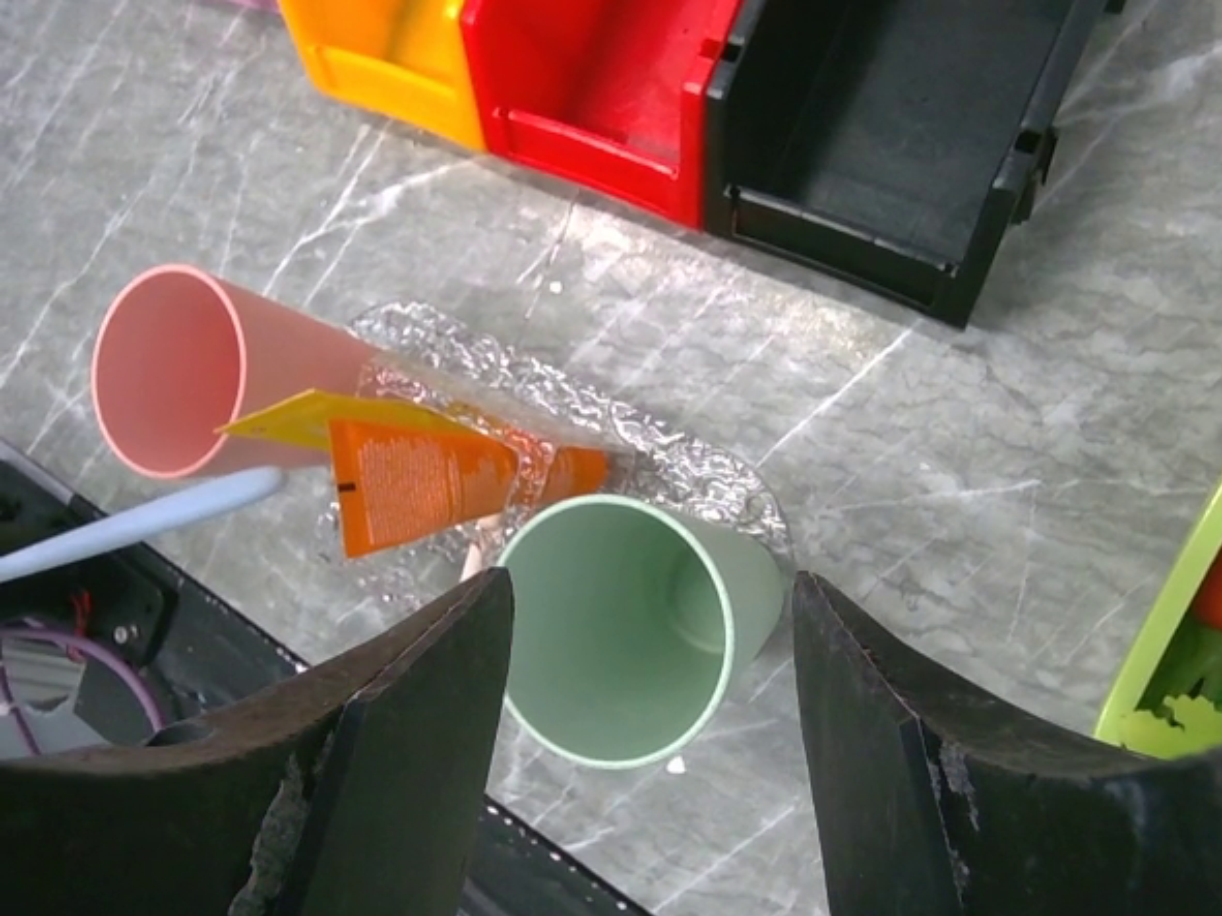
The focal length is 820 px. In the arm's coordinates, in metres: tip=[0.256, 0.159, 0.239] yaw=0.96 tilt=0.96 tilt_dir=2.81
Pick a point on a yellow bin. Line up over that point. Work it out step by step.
Yellow bin: at (379, 67)
Spot straight below the gripper: (854, 549)
Error right in the image ≈ -0.223 m
Error up in the image ≈ 0.236 m
Image right, in the arm's axes = (cos(yaw), sin(yaw)) = (cos(0.96), sin(0.96)) = (0.574, 0.819)
Image up, in the arm's axes = (-sin(yaw), cos(yaw)) = (-0.819, 0.574)
Move = error right × image right + error up × image up = -0.223 × (0.574, 0.819) + 0.236 × (-0.819, 0.574) = (-0.321, -0.047) m
Goal = tip + move = (0.256, 0.159) + (-0.321, -0.047) = (-0.065, 0.112) m
Length of the move = √((-0.321)² + (-0.047)²) = 0.324 m
Lined up before moving (within 0.02 m)? 0.324 ≥ 0.02, so no
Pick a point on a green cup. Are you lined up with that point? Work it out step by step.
Green cup: at (646, 600)
Spot straight below the gripper: (854, 549)
Error right in the image ≈ -0.090 m
Error up in the image ≈ -0.024 m
Image right, in the arm's axes = (cos(yaw), sin(yaw)) = (cos(0.96), sin(0.96)) = (0.574, 0.819)
Image up, in the arm's axes = (-sin(yaw), cos(yaw)) = (-0.819, 0.574)
Move = error right × image right + error up × image up = -0.090 × (0.574, 0.819) + (-0.024) × (-0.819, 0.574) = (-0.032, -0.087) m
Goal = tip + move = (0.256, 0.159) + (-0.032, -0.087) = (0.224, 0.072) m
Length of the move = √((-0.032)² + (-0.087)²) = 0.093 m
Lined up (within 0.02 m)? 0.093 ≥ 0.02, so no
